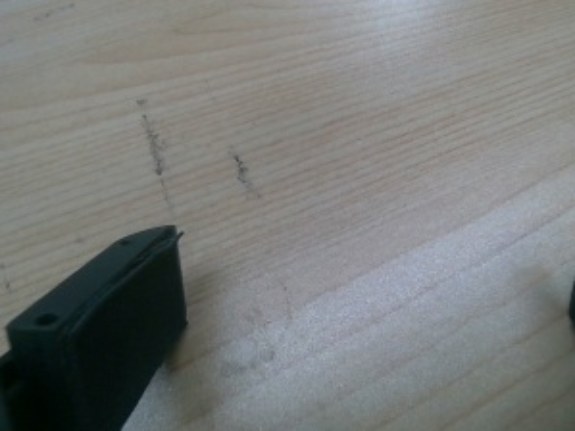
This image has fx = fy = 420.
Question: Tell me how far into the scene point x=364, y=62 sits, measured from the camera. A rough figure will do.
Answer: Its depth is about 5in.

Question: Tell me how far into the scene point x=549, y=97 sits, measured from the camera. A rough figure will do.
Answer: Its depth is about 5in.

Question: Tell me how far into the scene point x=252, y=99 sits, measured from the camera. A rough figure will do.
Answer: Its depth is about 5in.

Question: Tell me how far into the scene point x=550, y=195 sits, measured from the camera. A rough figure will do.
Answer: Its depth is about 4in.

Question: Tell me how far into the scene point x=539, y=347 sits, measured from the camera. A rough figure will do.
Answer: Its depth is about 3in.

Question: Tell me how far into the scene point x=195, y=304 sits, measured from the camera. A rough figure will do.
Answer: Its depth is about 4in.

